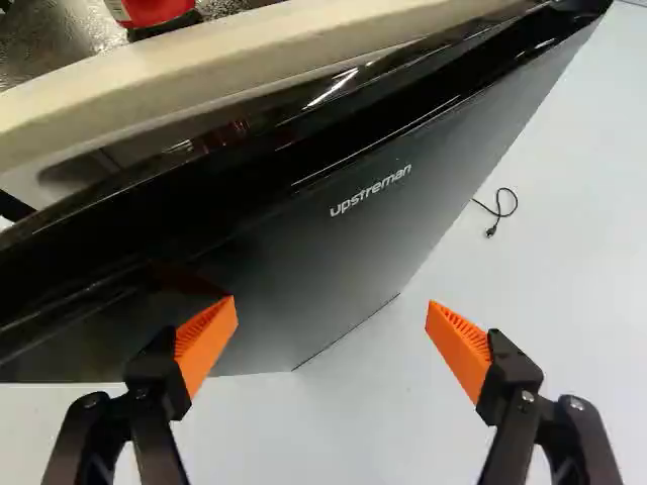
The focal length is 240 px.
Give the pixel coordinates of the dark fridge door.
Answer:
(334, 268)

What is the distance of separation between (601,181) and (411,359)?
1226 mm

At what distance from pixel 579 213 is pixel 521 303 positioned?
1.755 feet

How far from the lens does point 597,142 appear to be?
3.872 ft

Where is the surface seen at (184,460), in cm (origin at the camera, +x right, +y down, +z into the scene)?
(-41.4, 56.9, 65.6)

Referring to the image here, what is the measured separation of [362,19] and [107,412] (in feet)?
0.825

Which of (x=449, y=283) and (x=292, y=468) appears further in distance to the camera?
(x=449, y=283)

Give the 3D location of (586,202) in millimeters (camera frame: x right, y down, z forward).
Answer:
(1115, -231, 1042)

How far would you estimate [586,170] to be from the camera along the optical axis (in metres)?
1.112

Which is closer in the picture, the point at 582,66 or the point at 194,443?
the point at 194,443

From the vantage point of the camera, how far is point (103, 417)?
96 millimetres

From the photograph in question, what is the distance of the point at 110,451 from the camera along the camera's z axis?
100mm

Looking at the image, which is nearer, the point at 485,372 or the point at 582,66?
the point at 485,372

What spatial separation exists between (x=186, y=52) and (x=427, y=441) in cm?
94.0

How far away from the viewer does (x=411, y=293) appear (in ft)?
2.981

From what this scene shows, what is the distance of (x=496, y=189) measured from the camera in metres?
1.094

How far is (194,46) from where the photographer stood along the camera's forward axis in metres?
0.141

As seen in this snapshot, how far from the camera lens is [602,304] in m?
0.862
